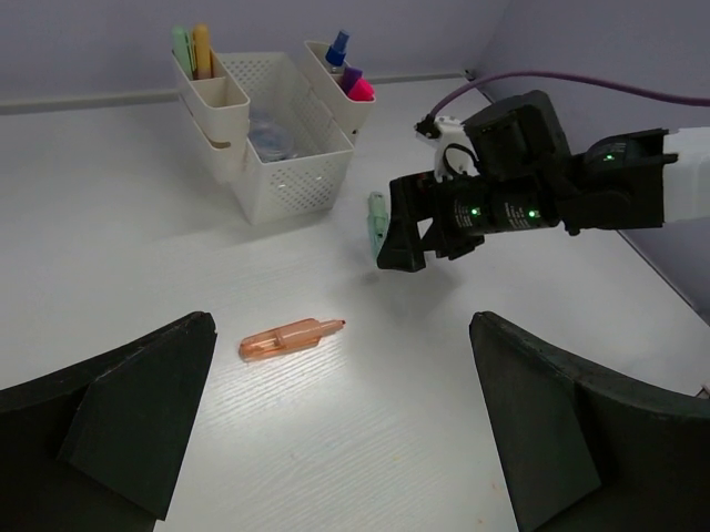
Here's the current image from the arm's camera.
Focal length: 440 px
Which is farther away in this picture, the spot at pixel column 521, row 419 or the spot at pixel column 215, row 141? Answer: spot at pixel column 215, row 141
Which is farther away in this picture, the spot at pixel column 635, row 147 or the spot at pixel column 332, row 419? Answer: spot at pixel column 332, row 419
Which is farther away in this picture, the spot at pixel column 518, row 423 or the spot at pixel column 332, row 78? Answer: spot at pixel column 332, row 78
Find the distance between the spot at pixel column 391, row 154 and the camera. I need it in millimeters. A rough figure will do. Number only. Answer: 687
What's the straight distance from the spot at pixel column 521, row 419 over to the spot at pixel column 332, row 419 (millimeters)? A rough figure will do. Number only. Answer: 338
